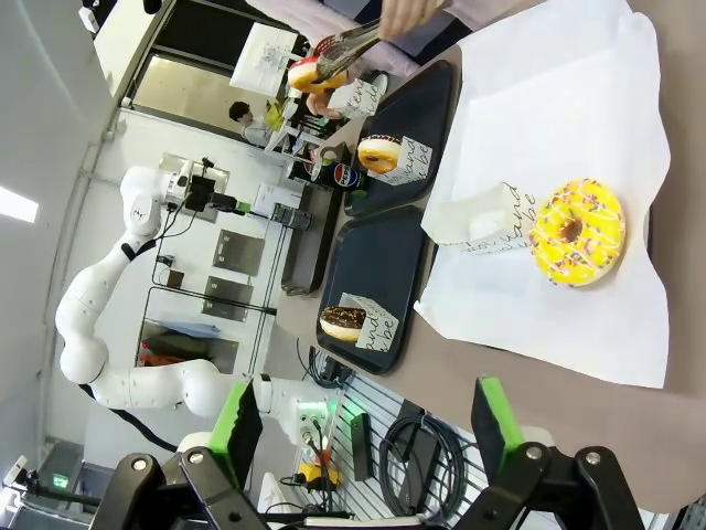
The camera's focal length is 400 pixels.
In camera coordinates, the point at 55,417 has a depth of 3518 millimetres.
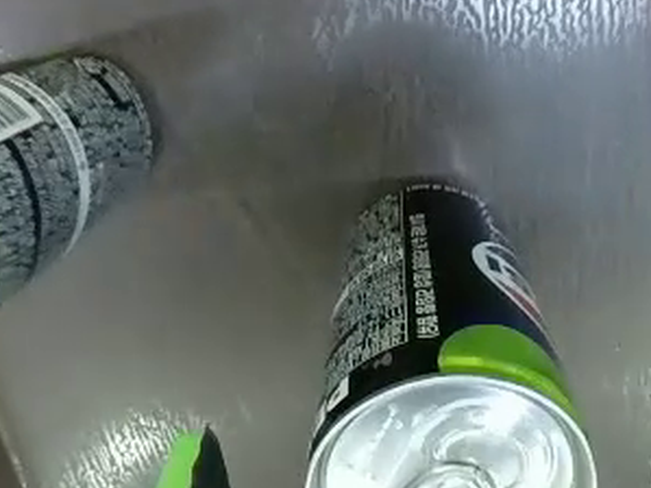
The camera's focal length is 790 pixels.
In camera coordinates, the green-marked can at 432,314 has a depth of 147 millimetres.
